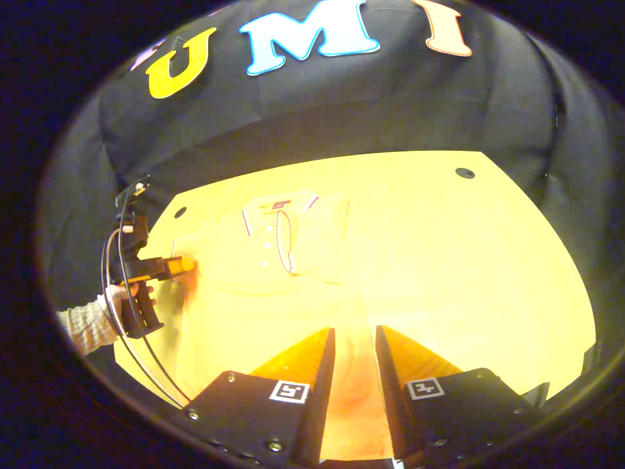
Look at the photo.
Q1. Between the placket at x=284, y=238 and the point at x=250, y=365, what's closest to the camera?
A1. The point at x=250, y=365

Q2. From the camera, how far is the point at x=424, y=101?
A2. 39.3 centimetres

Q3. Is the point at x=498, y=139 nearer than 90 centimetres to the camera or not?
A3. Yes

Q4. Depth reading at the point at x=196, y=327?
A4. 27.5 centimetres

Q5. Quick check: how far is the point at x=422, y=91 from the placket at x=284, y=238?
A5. 55.1 centimetres

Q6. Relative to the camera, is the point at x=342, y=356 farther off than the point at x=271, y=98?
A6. No

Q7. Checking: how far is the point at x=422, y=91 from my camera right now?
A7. 37.3 centimetres

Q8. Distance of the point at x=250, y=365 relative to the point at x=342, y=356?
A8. 12.3 centimetres

